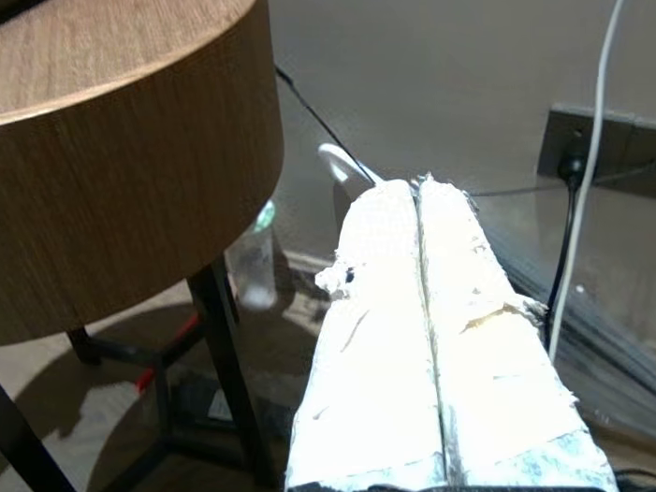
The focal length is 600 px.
Operator: Tell me how far into the scene the surface at [607, 173] sits, measured from the camera.
A) 628 mm
B) 2846 mm
C) 6057 mm
D) 1337 mm
Robot: A
Operator: Need depth of the surface at [612, 285] from the camera.
A) 373 mm
B) 184 mm
C) 755 mm
Robot: C
Operator: Which is farther from the spot the photo was taken from, the surface at [109, 262] or the surface at [424, 165]?
A) the surface at [109, 262]
B) the surface at [424, 165]
Robot: B
Operator: Is the surface at [20, 63] nearer to the camera than the surface at [369, 159], or the other way round?
A) the surface at [20, 63]
B) the surface at [369, 159]
Robot: A
Operator: distance camera the surface at [146, 29]
A) 371 mm
B) 251 mm
Robot: A
Operator: Measure the surface at [607, 173] to the surface at [146, 29], straight line.
A) 487 mm
B) 1410 mm
C) 2399 mm
D) 829 mm
Robot: A
